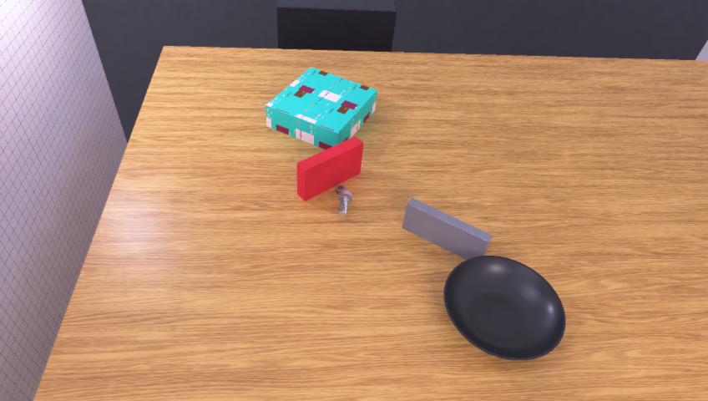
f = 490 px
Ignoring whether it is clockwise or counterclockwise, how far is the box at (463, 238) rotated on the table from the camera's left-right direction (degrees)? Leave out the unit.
31
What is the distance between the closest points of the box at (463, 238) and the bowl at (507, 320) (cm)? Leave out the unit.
0.6
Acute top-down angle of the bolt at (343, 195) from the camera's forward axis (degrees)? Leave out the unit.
2
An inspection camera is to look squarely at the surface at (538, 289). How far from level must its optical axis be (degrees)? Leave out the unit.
42
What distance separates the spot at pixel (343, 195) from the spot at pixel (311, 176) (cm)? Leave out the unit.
6.1
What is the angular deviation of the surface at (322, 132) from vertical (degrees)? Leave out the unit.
1
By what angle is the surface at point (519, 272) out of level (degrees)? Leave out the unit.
52
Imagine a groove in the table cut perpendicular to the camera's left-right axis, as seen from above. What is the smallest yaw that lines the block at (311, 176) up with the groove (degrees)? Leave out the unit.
46
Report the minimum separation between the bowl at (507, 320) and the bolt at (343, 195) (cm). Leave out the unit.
19.3
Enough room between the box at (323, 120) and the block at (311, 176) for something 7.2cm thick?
No
